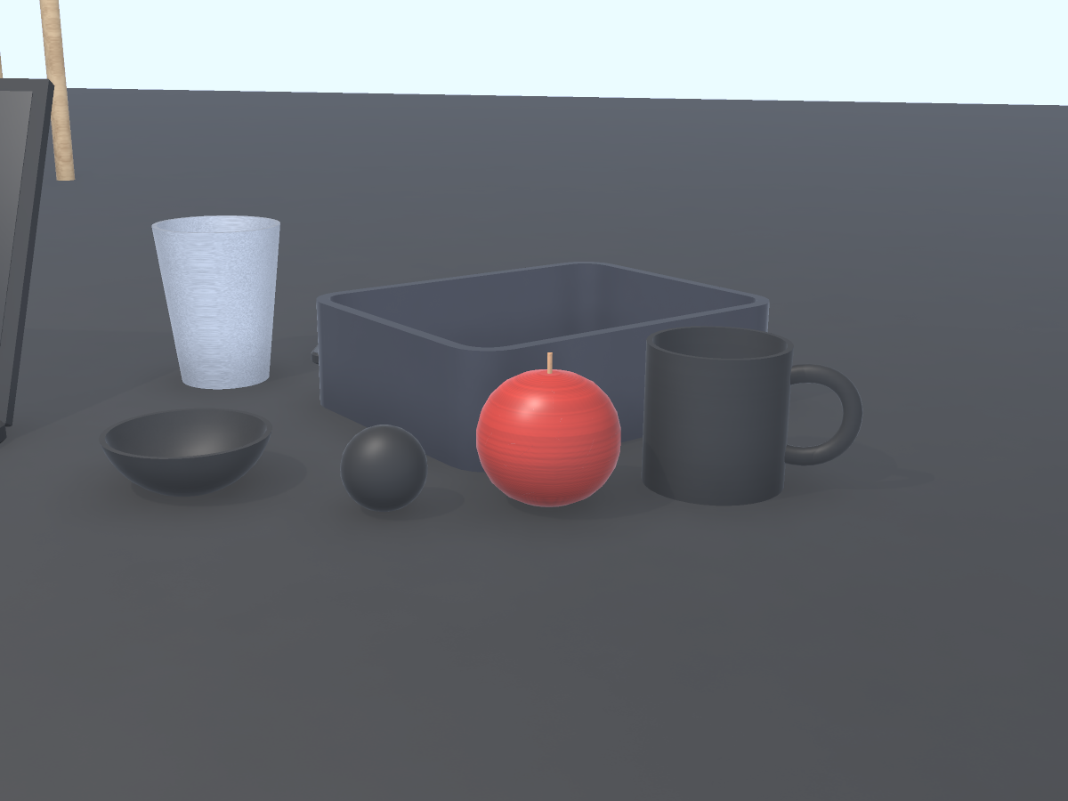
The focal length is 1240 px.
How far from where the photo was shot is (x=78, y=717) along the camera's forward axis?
16.71 inches

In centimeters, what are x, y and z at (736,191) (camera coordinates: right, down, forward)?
(31.6, -32.6, 193.7)

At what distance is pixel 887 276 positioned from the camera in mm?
1247

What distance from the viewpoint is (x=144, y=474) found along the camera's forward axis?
1.992ft

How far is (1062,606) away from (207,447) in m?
0.431

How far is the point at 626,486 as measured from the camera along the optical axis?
0.651 meters

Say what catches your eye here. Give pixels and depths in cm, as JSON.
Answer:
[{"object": "ball", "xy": [384, 468], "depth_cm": 58.8}]

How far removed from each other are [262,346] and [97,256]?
1.855 feet

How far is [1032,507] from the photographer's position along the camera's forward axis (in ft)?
2.057

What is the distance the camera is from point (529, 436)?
586mm

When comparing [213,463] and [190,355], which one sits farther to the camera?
[190,355]

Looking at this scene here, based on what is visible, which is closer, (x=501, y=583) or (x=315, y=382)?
(x=501, y=583)

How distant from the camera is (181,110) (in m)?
3.879

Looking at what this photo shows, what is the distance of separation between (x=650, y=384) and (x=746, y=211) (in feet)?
3.717

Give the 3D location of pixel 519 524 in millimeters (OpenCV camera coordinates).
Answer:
(-7, 60, 598)

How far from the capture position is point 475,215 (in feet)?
5.388

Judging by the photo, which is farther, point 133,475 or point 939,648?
point 133,475

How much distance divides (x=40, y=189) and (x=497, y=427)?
346 mm
